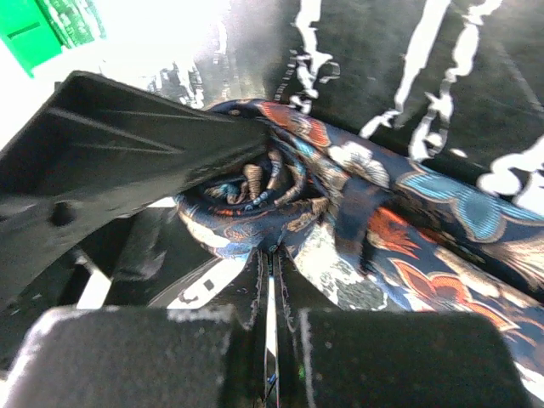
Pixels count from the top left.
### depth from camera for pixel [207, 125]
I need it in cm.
13.3 centimetres

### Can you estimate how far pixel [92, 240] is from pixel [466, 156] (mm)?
153 millimetres

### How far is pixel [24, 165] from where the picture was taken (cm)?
10.8 centimetres

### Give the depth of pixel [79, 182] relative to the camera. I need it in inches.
4.6 inches

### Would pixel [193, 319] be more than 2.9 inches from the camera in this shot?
No

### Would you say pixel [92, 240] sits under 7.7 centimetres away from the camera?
No

